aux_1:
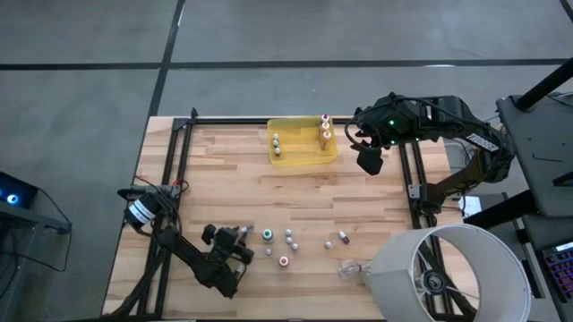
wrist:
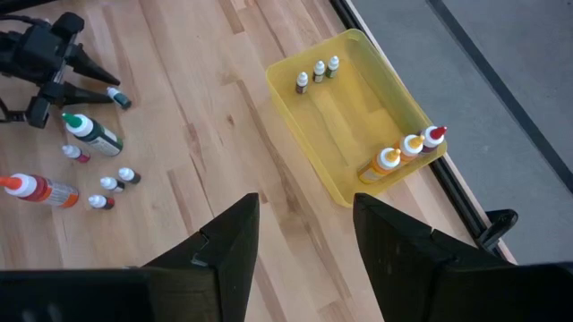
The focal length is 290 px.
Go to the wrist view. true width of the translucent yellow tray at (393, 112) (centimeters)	20.2
